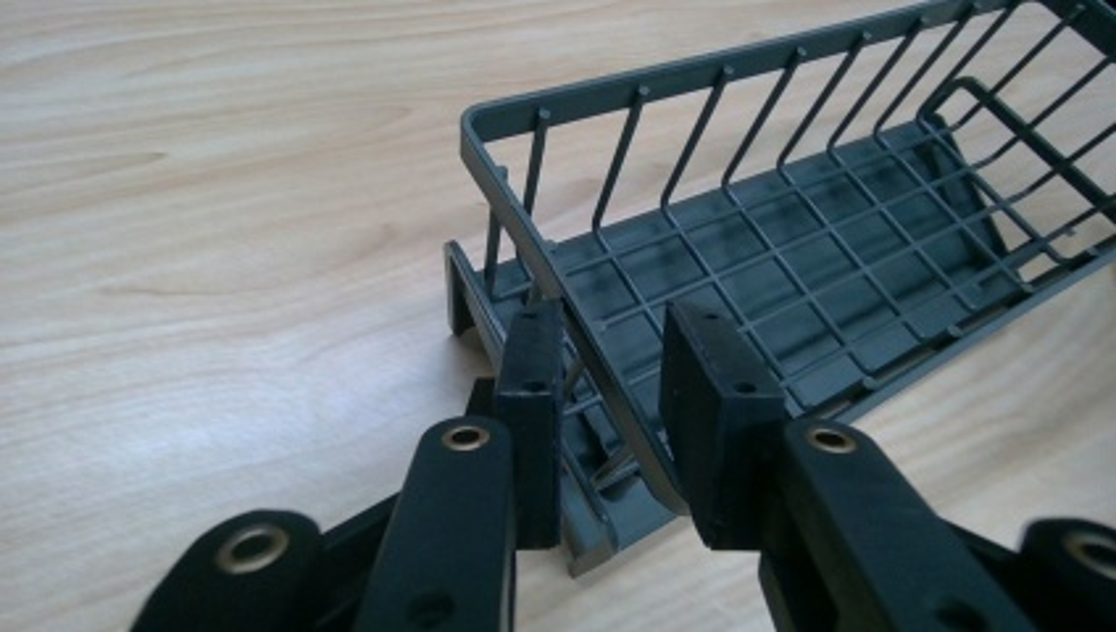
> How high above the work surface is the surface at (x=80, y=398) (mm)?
0
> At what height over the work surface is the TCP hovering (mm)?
90
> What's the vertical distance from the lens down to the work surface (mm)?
190
